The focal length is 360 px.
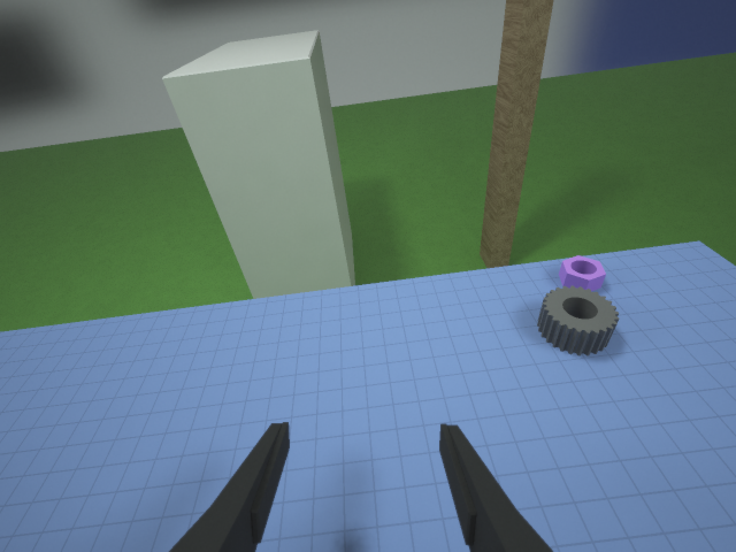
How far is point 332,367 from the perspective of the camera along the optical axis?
7.02 inches

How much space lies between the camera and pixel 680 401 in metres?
0.146

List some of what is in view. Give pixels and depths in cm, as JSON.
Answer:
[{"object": "gear", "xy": [574, 329], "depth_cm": 16.2}, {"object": "nut", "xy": [582, 267], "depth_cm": 20.7}]

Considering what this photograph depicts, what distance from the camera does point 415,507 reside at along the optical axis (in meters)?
0.127

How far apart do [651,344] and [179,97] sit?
3.423 feet

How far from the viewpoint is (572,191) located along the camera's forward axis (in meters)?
2.072

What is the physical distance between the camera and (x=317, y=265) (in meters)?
1.234

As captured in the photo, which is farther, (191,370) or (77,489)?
(191,370)

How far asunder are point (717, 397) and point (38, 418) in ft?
0.986

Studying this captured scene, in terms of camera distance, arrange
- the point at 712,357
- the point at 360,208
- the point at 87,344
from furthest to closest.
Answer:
the point at 360,208 → the point at 87,344 → the point at 712,357

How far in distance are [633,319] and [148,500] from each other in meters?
0.230

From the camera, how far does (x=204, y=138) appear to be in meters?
0.952

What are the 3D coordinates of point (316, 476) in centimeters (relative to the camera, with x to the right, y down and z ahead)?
(-2.0, 7.7, 13.9)

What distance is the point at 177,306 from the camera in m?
1.653

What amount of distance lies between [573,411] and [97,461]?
0.656 feet

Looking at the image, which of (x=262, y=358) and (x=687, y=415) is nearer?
(x=687, y=415)

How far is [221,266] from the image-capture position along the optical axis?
1868 millimetres

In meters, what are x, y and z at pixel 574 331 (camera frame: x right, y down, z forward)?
(0.092, 0.025, 0.163)
